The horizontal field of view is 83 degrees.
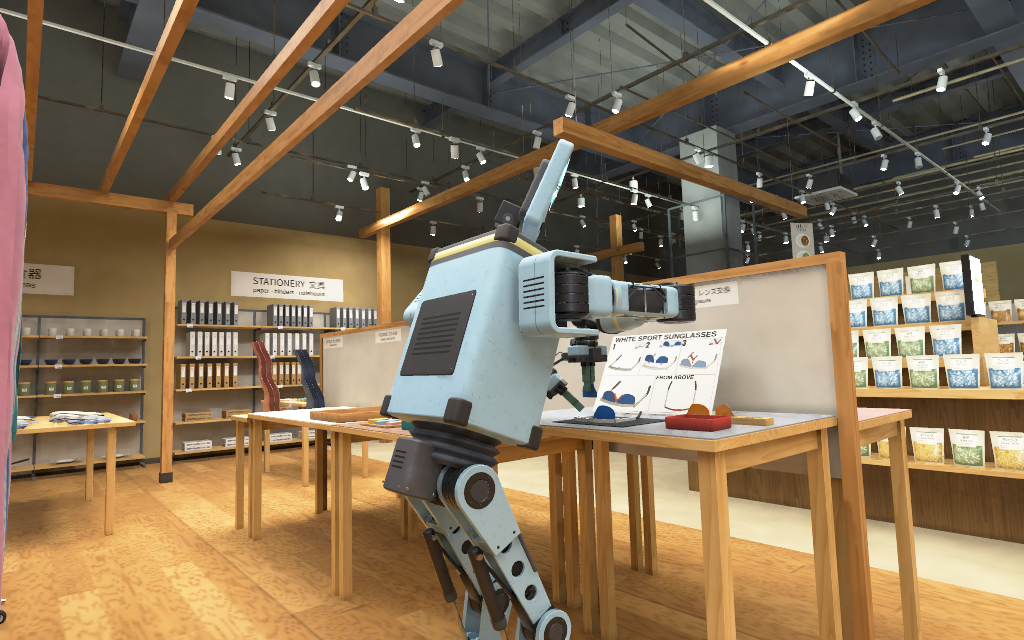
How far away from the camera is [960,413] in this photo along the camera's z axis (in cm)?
337.7

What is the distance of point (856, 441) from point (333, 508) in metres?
2.214

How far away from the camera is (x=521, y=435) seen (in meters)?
1.259

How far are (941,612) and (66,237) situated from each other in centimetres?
847.6

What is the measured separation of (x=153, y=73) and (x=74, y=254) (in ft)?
14.710

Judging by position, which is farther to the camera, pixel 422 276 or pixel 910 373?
pixel 422 276

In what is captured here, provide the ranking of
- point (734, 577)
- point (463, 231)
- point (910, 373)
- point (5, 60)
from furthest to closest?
point (463, 231) → point (910, 373) → point (734, 577) → point (5, 60)

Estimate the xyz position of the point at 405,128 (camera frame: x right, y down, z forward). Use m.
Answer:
(-1.821, -3.274, 9.850)

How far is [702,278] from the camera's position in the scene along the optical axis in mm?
1990

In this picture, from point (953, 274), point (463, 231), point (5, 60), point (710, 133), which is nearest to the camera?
point (5, 60)

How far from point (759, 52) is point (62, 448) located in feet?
26.268

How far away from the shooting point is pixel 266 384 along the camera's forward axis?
400.7cm

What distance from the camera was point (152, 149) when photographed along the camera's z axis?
7.358 metres

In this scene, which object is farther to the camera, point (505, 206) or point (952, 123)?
point (952, 123)

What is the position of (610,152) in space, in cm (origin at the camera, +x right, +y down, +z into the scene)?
(79.0, -134.3, 462.1)

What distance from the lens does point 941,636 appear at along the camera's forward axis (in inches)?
84.40

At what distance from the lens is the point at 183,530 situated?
12.939ft

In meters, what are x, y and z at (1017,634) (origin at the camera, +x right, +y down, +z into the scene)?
(1.879, 1.169, 2.142)

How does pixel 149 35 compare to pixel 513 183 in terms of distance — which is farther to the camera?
pixel 513 183

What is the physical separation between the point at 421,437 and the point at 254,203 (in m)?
7.858

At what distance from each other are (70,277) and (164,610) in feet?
18.788

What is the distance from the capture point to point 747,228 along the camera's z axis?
14572mm

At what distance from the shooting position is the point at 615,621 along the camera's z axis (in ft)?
7.208
